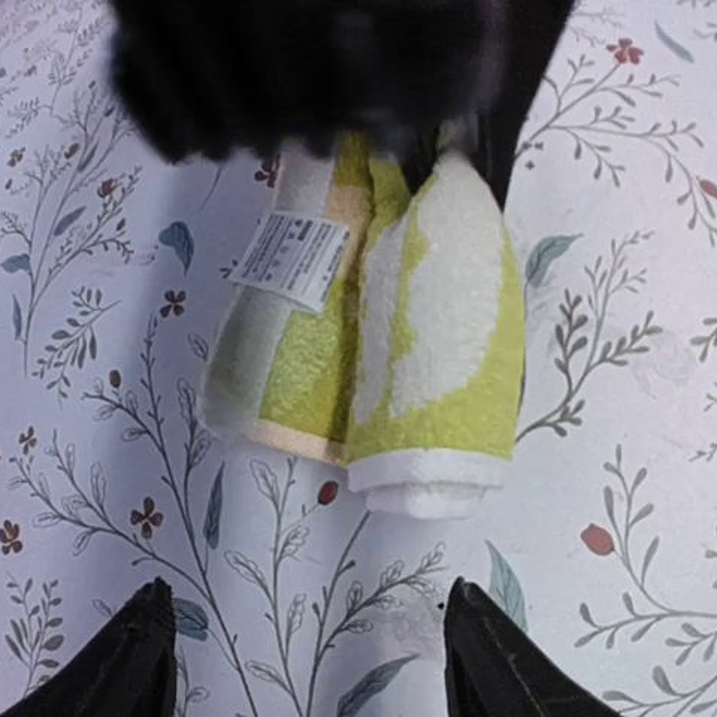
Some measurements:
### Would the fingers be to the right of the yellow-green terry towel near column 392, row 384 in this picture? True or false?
False.

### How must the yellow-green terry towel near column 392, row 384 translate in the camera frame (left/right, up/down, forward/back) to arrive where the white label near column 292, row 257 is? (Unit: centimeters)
Left: 2.3 cm; up: 3.7 cm; forward: 4.9 cm.

